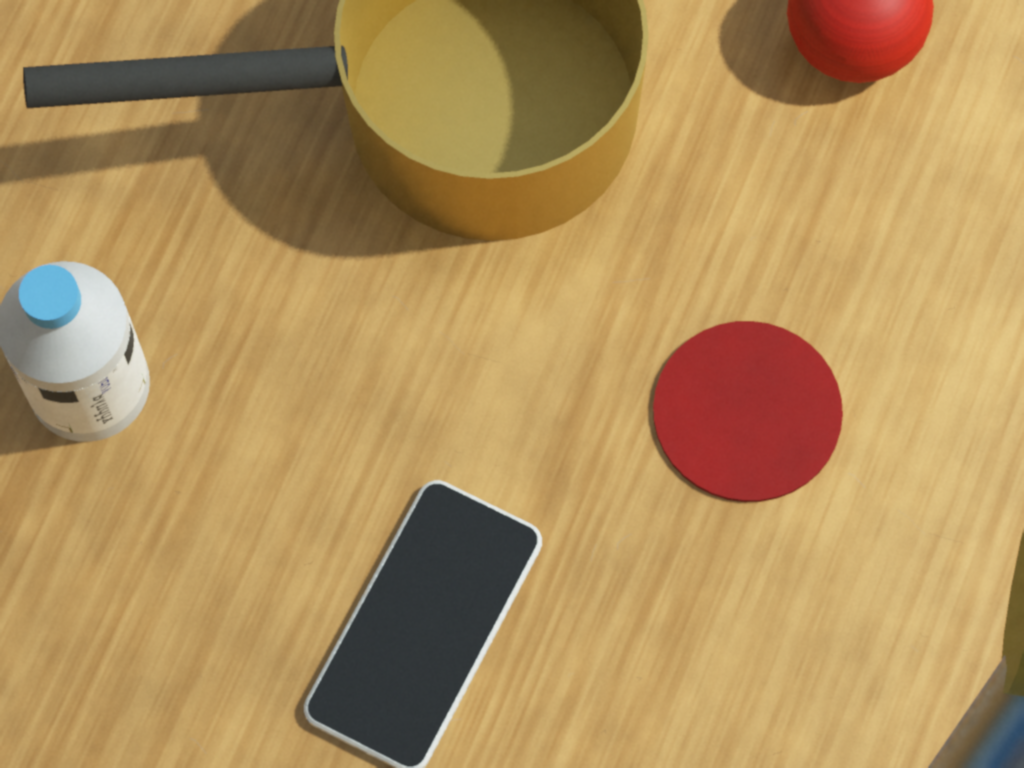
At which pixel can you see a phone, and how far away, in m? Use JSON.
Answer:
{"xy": [423, 626], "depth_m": 1.547}

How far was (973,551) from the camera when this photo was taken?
1568 mm

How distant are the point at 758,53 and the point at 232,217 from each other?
31.6 centimetres

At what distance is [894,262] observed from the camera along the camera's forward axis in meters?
1.623

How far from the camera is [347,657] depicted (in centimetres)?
154.2

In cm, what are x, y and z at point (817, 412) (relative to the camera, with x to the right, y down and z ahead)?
(16.8, 1.6, 159.0)

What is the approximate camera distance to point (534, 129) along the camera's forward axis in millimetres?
1646

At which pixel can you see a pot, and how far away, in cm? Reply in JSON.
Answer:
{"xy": [439, 101], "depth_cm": 165.2}

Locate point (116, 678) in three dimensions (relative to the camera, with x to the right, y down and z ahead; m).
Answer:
(-0.211, 0.157, 1.547)

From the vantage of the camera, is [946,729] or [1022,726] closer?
[1022,726]

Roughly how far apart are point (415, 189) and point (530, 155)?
0.088 metres

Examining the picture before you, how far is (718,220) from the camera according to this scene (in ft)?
5.353

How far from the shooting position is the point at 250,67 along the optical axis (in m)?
1.550

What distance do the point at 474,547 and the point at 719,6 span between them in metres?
0.356

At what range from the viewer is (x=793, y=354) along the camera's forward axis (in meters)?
1.601

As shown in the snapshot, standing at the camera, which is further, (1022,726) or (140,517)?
(140,517)

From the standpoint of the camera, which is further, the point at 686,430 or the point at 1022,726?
the point at 686,430

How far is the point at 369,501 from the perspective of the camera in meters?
1.579

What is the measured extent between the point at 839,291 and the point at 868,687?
22.6cm
